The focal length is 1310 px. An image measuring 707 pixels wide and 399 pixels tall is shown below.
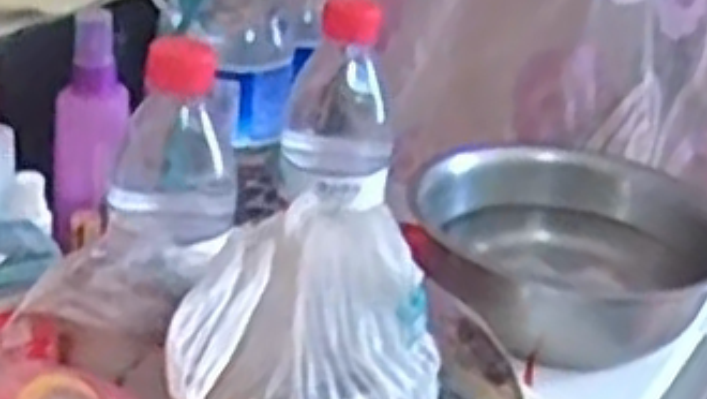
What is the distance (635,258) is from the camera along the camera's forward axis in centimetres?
85.0

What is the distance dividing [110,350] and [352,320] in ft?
0.46

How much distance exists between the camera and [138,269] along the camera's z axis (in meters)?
0.60

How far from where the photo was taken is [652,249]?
85.6 cm

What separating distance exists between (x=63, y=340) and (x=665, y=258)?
41.7 cm

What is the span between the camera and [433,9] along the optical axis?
32.54 inches

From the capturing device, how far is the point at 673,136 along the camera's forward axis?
100.2 cm

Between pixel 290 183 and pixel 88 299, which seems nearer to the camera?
pixel 88 299

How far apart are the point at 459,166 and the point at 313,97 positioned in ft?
0.45

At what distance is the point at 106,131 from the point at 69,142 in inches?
0.79

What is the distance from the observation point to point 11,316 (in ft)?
1.83

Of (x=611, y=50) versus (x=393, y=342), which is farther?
(x=611, y=50)

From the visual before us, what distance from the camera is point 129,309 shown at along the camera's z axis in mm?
594

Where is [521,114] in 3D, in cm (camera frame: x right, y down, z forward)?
(11.8, -5.9, 91.4)

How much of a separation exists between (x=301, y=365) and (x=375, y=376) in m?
0.04

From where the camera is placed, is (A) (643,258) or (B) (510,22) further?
(B) (510,22)

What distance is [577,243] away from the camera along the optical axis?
2.832 ft

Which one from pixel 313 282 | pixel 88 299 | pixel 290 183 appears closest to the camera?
pixel 313 282

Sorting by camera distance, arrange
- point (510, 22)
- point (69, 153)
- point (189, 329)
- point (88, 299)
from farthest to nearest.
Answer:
point (510, 22) > point (69, 153) > point (88, 299) > point (189, 329)

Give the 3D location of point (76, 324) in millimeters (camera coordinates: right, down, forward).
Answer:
(-126, 57, 597)

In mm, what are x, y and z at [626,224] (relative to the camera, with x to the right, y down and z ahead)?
(185, 17, 882)

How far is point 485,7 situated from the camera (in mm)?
938
